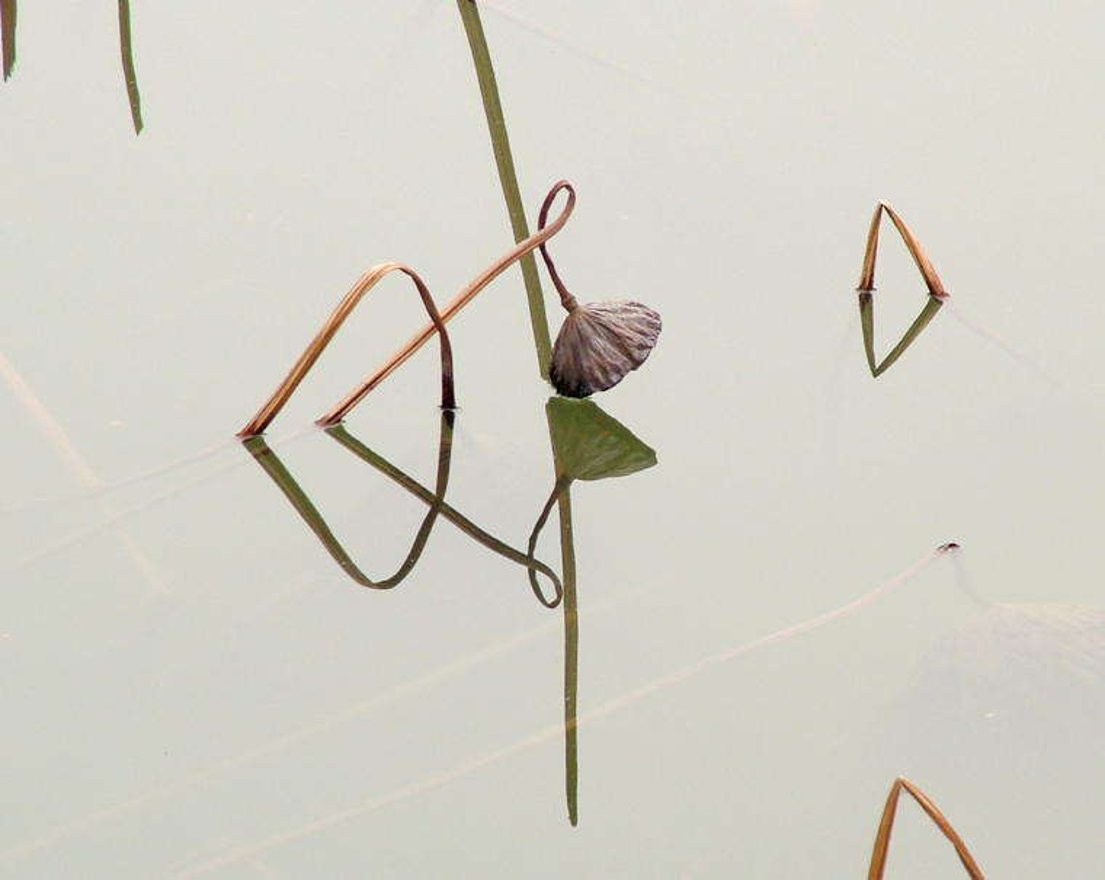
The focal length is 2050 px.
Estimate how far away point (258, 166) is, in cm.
193.9
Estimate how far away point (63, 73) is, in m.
2.09
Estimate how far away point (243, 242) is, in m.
1.82
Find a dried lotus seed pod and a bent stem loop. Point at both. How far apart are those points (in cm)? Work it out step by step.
Dried lotus seed pod: pixel (602, 346), depth ≈ 157.8 cm
Bent stem loop: pixel (452, 309), depth ≈ 160.7 cm
Offset in the image plane ≈ 12.1 cm
Depth offset = 160.7 - 157.8 = 2.9 cm
Total distance = √(offset in the image plane² + depth offset²) = √(12.1² + 2.9²) = 12.4 cm
